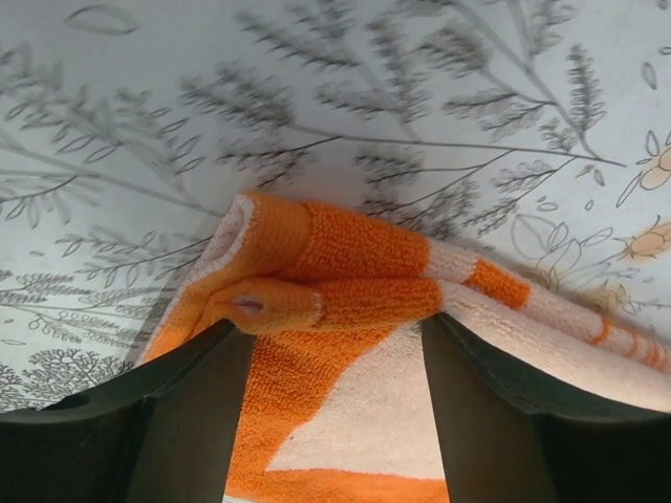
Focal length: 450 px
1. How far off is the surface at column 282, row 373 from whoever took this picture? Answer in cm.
about 15.7 cm
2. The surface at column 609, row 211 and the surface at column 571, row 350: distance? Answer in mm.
about 54 mm
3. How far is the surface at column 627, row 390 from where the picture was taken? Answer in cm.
about 17.8 cm
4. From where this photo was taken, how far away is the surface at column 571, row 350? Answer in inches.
about 6.4 in
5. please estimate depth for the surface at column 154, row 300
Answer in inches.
about 5.7 in
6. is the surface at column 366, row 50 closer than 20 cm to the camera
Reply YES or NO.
YES
